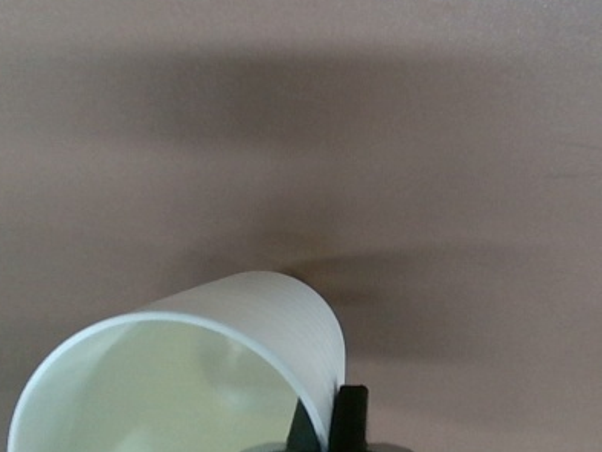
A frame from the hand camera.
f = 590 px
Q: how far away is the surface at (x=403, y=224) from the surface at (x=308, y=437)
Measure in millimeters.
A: approximately 94 millimeters
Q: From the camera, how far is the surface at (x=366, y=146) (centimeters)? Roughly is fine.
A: approximately 20 centimeters
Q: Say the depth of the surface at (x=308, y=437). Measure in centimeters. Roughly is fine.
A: approximately 14 centimeters
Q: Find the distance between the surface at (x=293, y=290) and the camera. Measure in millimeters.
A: approximately 199 millimeters
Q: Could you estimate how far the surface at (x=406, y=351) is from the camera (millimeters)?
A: approximately 225 millimeters
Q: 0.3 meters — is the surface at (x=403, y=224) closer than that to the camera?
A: yes
